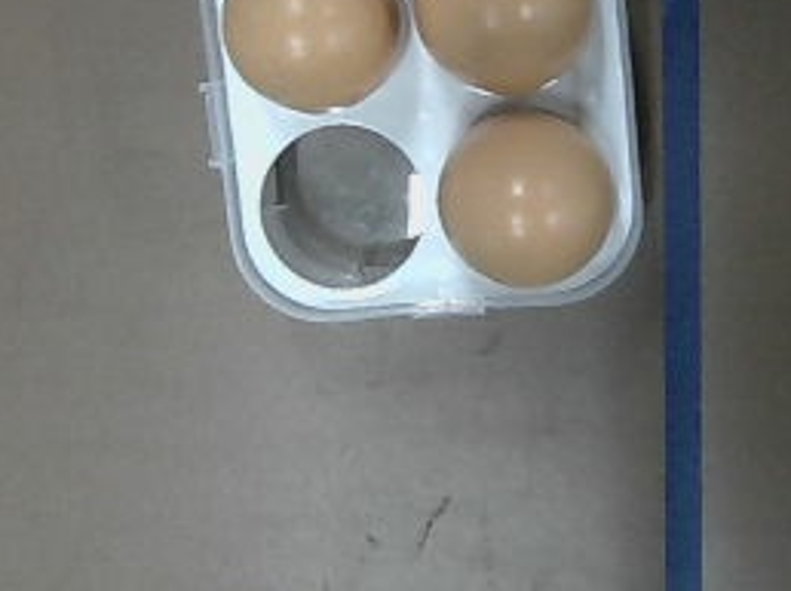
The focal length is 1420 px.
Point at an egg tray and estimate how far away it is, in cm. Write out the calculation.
Pixel: (332, 191)
Edge pixels: (209, 120), (630, 85)
Size in the image = sqrt((630 - 209)^2 + (120 - 85)^2) = 422 px
Physical size: about 10.2 cm
Depth = focal length * physical size / size in the image = 1420 * 10.2 / 422 = 34.3 cm
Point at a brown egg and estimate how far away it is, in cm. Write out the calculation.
Pixel: (522, 191)
Edge pixels: (465, 139), (587, 260)
Size in the image = sqrt((587 - 465)^2 + (260 - 139)^2) = 172 px
Physical size: about 3.9 cm
Depth = focal length * physical size / size in the image = 1420 * 3.9 / 172 = 32.2 cm
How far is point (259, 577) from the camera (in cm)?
39.3
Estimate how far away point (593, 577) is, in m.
0.390
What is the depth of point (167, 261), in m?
0.382
